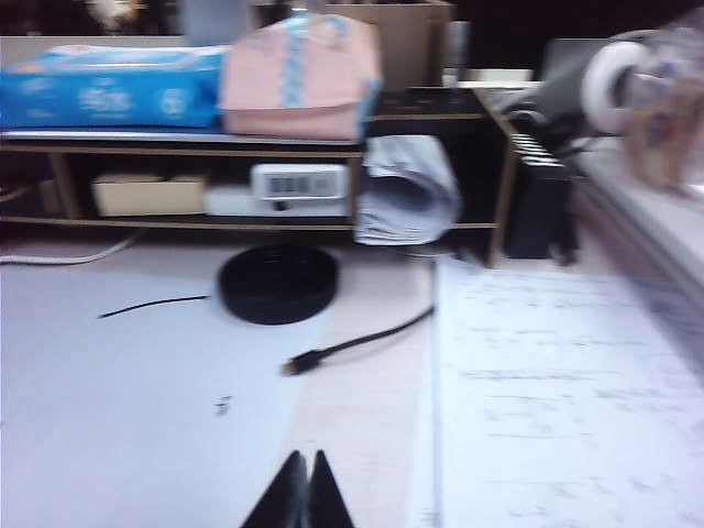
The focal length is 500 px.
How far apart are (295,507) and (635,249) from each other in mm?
495

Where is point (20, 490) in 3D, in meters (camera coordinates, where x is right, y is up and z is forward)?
(-0.175, -0.118, 0.258)

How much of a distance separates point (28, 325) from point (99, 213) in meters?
0.12

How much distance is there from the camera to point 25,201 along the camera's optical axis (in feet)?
1.41

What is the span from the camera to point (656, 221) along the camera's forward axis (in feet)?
1.42

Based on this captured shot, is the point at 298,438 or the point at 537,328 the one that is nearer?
the point at 298,438

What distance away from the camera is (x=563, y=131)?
62.7cm

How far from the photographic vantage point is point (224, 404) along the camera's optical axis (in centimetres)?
31.0

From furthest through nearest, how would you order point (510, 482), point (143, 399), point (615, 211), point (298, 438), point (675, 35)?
point (615, 211) → point (675, 35) → point (143, 399) → point (298, 438) → point (510, 482)

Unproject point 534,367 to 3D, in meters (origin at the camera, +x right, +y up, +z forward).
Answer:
(0.119, -0.071, 0.339)

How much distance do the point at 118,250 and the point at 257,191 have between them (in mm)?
160

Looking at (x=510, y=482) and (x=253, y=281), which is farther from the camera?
(x=253, y=281)

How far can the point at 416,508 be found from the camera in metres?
0.25

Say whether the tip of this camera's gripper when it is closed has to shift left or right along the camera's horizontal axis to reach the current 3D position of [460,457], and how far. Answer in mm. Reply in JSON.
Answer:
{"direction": "right", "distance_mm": 65}

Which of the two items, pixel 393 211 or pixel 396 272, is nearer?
pixel 393 211

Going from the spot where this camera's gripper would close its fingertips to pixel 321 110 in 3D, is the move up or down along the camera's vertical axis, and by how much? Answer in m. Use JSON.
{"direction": "up", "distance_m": 0.153}

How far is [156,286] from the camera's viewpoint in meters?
0.42

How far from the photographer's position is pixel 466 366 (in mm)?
339

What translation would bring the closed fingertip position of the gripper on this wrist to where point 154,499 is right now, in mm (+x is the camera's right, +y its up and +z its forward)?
(-94, -83, 159)

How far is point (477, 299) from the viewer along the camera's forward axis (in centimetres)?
40.8

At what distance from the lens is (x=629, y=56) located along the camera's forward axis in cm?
48.4

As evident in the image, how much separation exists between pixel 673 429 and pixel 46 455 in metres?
0.36

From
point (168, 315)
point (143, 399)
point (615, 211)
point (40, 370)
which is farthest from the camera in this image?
point (615, 211)

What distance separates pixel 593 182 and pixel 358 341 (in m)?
0.38

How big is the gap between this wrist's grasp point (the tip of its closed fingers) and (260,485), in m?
0.19

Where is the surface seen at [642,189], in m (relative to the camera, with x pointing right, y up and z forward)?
(0.275, 0.070, 0.486)

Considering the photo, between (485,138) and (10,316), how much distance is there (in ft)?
1.41
